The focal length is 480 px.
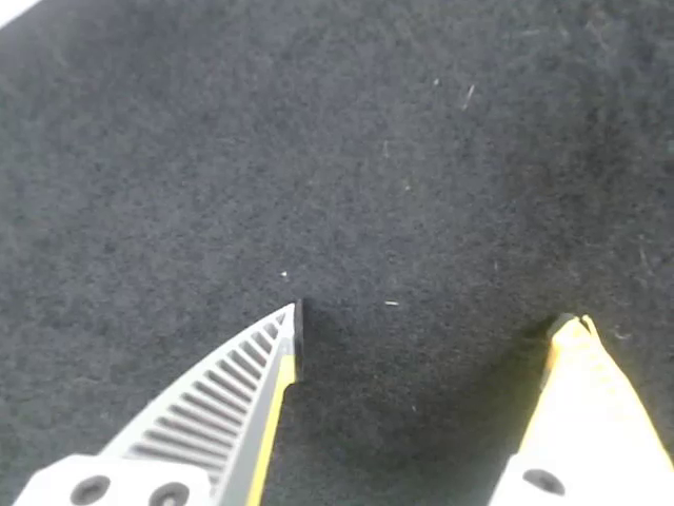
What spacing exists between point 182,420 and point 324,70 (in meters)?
0.075

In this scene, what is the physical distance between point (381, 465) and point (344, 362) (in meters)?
0.033

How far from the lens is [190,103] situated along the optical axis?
0.105 m

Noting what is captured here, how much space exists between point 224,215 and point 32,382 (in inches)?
2.67

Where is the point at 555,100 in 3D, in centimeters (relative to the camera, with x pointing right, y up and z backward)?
(5.0, 3.2, -10.5)

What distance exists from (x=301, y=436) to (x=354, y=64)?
0.094 m

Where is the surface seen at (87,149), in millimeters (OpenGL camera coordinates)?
(-53, 22, -108)

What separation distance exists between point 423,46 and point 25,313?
0.113 metres

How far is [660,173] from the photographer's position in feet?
0.359

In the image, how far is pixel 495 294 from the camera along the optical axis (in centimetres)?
11.8

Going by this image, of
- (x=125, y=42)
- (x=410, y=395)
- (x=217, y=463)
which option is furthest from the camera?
(x=410, y=395)

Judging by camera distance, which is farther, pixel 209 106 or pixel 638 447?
pixel 209 106

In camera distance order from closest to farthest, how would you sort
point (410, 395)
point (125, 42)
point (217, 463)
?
point (217, 463), point (125, 42), point (410, 395)

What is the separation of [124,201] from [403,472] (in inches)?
3.96

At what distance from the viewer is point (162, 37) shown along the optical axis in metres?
0.101

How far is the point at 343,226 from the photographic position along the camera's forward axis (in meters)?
0.113

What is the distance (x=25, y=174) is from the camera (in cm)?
11.0

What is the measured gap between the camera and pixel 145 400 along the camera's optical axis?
0.125 meters

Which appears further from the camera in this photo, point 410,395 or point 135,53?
point 410,395

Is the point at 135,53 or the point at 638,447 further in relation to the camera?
the point at 135,53

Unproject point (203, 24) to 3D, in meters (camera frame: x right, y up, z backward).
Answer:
(-0.025, 0.046, -0.101)

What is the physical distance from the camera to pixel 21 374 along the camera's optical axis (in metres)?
0.123

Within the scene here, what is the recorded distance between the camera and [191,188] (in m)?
0.110
